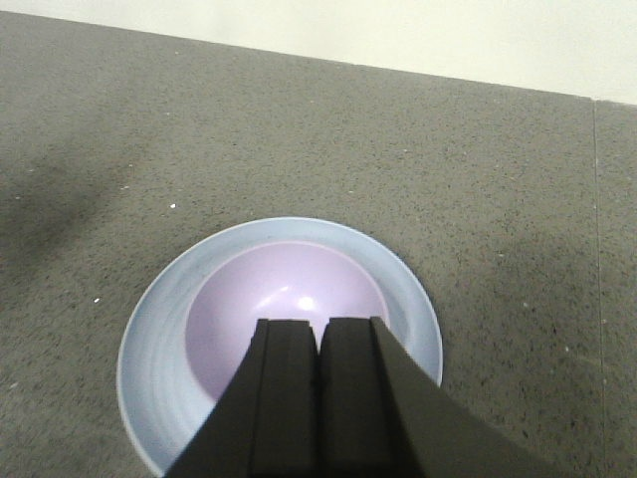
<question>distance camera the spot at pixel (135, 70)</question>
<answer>62.4 cm</answer>
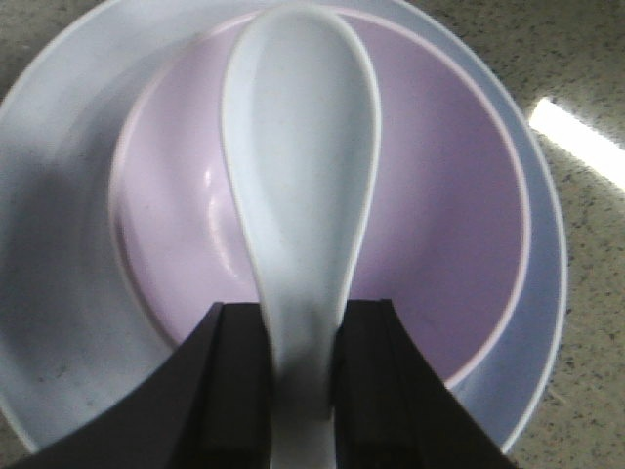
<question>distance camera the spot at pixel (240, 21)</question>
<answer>16.4 cm</answer>
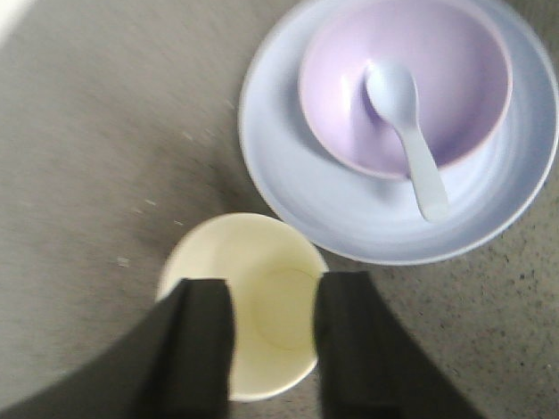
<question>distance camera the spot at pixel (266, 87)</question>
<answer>36.1 cm</answer>
